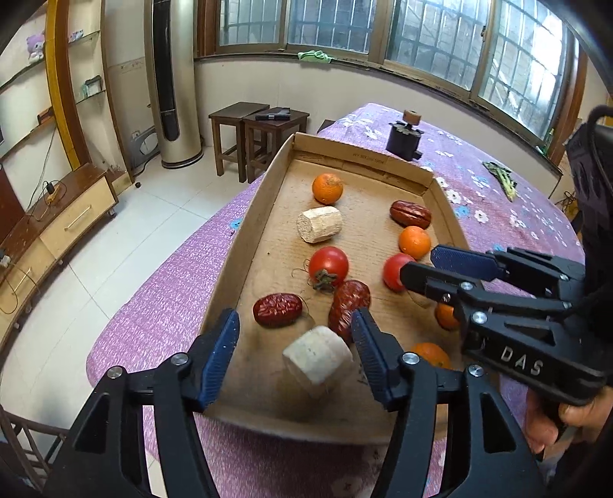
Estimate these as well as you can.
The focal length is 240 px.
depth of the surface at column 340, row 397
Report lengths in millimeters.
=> Approximately 127mm
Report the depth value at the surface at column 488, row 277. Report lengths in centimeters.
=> Approximately 11.9cm
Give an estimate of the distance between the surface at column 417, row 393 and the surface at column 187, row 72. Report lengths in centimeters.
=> Approximately 193.3cm
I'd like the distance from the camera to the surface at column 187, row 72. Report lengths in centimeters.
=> Approximately 120.6cm
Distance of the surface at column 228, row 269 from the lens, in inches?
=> Approximately 5.6in
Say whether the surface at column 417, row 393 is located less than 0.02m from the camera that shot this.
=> No
